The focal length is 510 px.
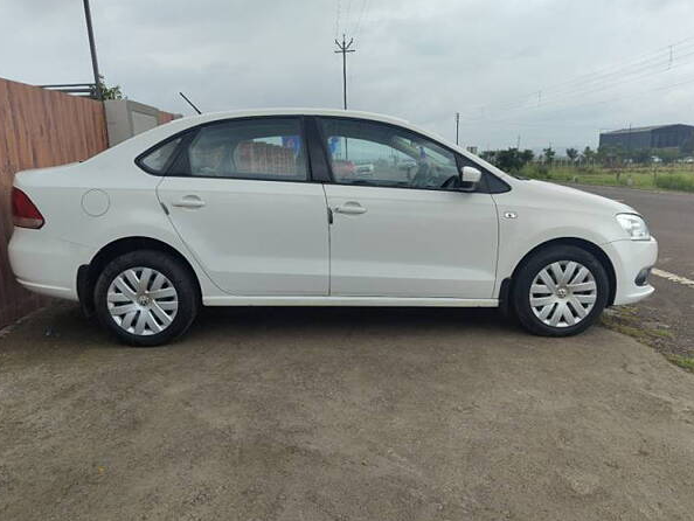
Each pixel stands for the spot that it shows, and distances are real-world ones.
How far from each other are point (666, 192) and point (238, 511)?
2433 centimetres

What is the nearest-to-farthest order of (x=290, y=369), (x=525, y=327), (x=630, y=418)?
(x=630, y=418) → (x=290, y=369) → (x=525, y=327)

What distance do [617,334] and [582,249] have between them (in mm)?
794

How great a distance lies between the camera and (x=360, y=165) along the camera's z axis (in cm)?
378

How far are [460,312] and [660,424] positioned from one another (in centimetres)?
202

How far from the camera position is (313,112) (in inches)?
152

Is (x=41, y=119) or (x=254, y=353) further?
(x=41, y=119)

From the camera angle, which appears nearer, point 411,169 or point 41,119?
point 411,169

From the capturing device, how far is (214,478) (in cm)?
230

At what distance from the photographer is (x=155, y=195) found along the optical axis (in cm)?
359

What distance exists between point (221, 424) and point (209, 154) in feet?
6.37

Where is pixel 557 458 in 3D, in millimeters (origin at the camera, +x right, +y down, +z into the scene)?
(1011, 950, 2471)

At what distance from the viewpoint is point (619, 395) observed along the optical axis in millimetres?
3103

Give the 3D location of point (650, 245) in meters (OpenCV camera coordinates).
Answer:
(2.35, -0.11, 4.01)

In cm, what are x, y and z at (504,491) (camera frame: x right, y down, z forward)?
(68, 100, 223)

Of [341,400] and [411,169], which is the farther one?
[411,169]

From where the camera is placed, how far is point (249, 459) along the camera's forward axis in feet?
7.99

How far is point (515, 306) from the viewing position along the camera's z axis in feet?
13.0

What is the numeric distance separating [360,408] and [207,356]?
4.22 ft

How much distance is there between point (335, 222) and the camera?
369 cm

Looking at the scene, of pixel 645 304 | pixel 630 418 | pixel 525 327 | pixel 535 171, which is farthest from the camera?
pixel 535 171

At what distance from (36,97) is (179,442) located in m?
3.63

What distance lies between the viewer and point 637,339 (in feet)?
13.2
